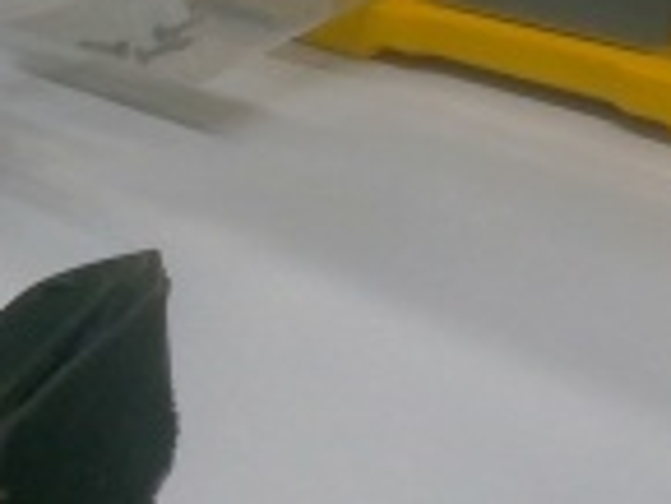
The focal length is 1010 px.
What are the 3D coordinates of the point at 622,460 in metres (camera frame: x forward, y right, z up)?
(0.202, 0.060, -0.043)

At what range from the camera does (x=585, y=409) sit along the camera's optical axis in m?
0.217

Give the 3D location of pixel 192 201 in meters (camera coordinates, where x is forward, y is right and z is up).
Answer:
(0.314, -0.042, 0.015)

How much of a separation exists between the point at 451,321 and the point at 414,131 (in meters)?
0.110

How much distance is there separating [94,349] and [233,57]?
0.269 m

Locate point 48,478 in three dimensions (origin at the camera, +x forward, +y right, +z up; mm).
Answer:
(76, -21, -17)

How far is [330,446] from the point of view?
0.707 feet

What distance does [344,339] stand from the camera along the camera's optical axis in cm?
24.8

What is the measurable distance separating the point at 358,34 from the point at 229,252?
0.470 ft

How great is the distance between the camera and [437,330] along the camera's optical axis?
9.69 inches

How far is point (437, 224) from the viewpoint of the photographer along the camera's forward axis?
0.289 m

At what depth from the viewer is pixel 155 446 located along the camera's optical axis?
0.093 metres

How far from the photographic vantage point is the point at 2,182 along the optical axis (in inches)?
13.16

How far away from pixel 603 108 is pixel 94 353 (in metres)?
0.292

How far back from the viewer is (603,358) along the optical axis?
0.230 meters

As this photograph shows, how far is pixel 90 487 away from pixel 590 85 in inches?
11.16

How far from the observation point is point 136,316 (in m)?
0.089
